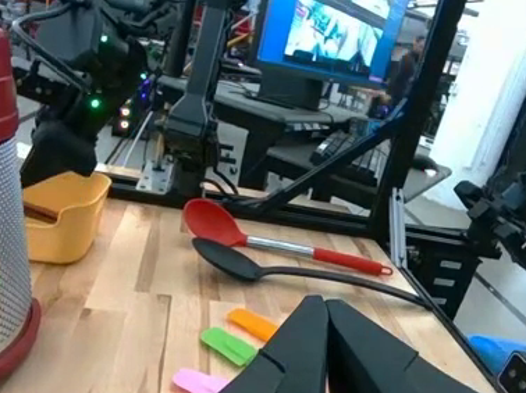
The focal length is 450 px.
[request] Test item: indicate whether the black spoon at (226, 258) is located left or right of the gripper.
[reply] left
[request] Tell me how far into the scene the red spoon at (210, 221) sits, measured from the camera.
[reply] approximately 53.9 cm
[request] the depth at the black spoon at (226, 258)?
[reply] approximately 49.0 cm
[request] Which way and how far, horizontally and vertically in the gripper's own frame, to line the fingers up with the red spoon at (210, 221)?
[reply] left: 9.9 cm / down: 11.0 cm
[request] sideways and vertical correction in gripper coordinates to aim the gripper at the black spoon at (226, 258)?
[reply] left: 7.4 cm / down: 13.4 cm
